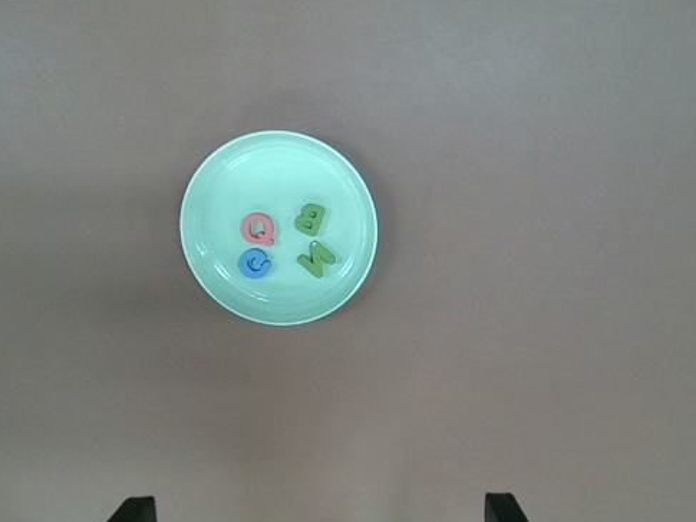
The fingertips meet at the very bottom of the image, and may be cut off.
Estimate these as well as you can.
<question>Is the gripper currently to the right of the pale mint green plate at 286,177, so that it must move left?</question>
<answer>yes</answer>
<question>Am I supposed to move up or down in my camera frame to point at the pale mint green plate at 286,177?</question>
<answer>up</answer>
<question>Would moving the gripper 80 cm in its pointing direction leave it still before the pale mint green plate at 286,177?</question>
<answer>no</answer>
